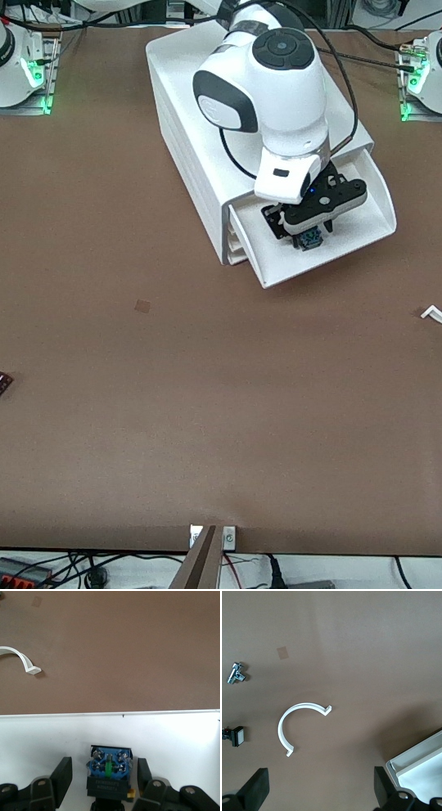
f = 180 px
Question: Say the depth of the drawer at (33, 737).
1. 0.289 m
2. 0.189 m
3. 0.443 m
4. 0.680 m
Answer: 2.

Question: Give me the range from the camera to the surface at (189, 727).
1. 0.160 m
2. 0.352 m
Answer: 1.

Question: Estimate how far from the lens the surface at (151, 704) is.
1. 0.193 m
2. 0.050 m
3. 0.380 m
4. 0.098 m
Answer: 3.

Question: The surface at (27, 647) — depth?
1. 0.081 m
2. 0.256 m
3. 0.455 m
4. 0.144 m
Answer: 3.

